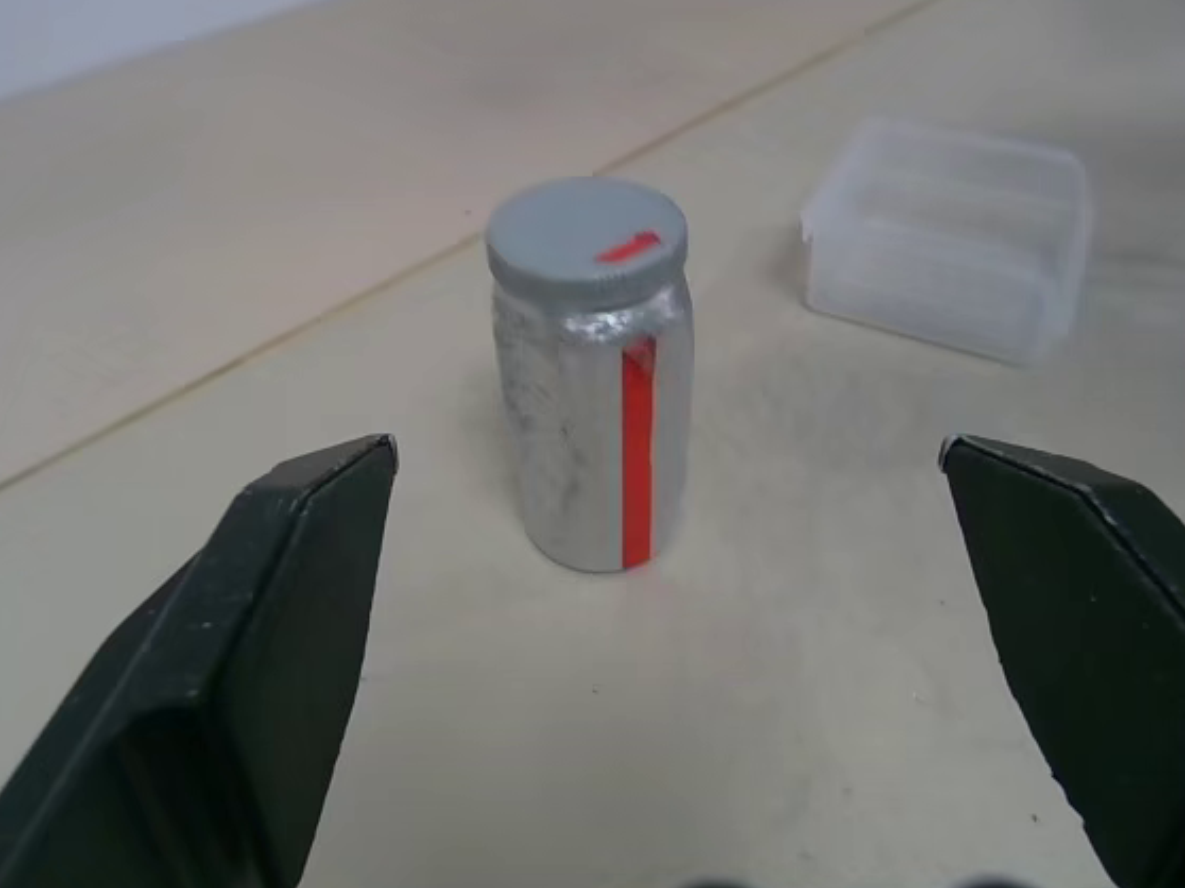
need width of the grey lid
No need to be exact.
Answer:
Around 49 millimetres across.
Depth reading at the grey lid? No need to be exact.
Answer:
Estimated at 204 millimetres.
